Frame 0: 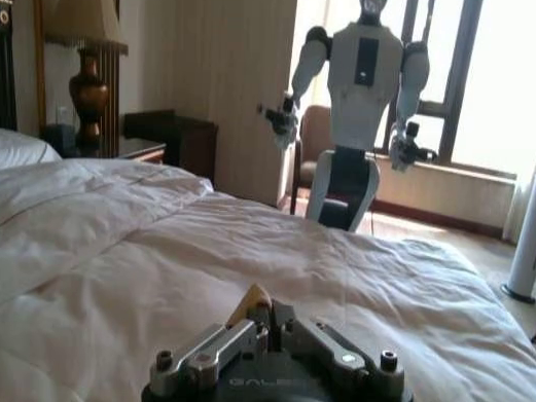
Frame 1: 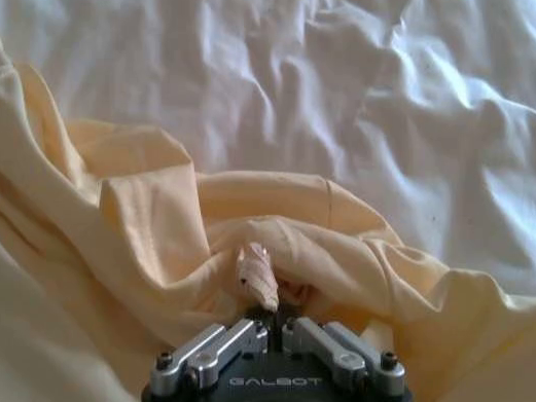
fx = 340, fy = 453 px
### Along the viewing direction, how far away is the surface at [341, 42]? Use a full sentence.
Measured from the camera, the surface at [341, 42] is 0.35 m away.

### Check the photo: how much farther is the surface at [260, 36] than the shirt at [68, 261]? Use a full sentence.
The offset in depth of the surface at [260, 36] relative to the shirt at [68, 261] is 0.13 m.

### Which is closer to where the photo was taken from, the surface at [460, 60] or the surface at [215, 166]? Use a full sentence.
Of the surface at [460, 60] and the surface at [215, 166], the one in front from the camera's view is the surface at [215, 166].

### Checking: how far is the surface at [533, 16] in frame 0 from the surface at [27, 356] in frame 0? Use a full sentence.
Going straight from the surface at [533, 16] in frame 0 to the surface at [27, 356] in frame 0 covers 4.69 m.

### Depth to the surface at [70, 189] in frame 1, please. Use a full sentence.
Measured from the camera, the surface at [70, 189] in frame 1 is 0.21 m away.

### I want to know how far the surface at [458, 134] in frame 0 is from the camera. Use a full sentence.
The surface at [458, 134] in frame 0 appears at a camera distance of 3.95 m.

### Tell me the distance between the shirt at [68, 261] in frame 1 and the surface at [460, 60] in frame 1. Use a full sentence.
distance from the shirt at [68, 261] in frame 1 to the surface at [460, 60] in frame 1 is roughly 0.39 m

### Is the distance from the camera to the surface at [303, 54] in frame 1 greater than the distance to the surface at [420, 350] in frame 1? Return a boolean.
true

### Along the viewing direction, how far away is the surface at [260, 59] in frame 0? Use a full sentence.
The surface at [260, 59] in frame 0 has a depth from the camera of 3.12 m.

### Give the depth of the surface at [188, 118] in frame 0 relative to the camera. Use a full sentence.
The picture puts the surface at [188, 118] in frame 0 at a depth of 3.21 m.

